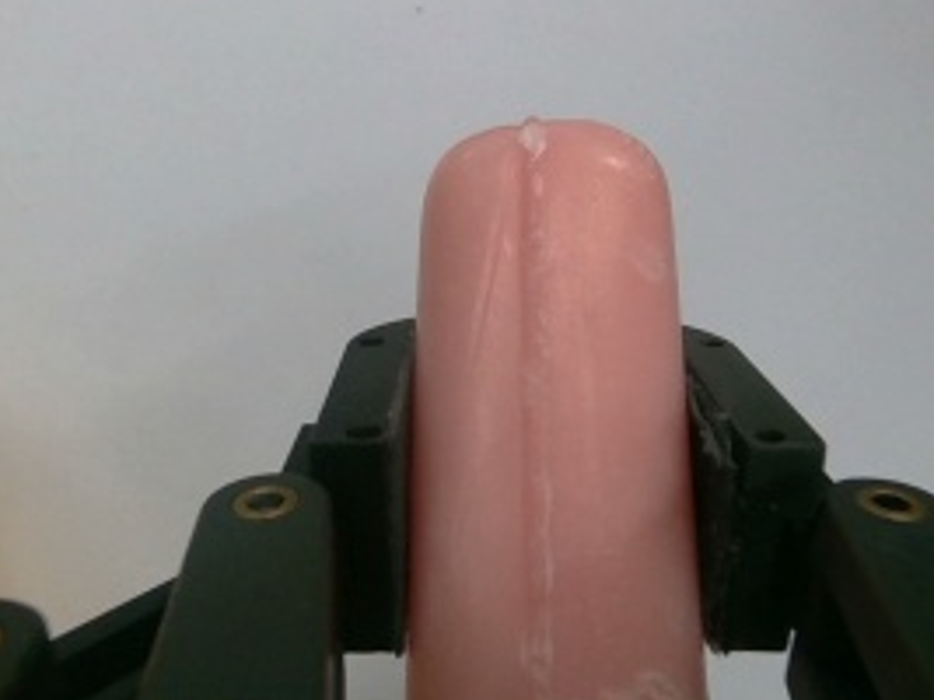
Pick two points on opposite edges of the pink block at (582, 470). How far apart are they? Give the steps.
Actual span: about 3.1 cm
Endpoints: (414, 470), (687, 470)
Span in the image = 687 - 414 = 273 px
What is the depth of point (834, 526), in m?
0.074
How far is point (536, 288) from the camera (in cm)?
8.8
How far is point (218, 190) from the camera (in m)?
0.248
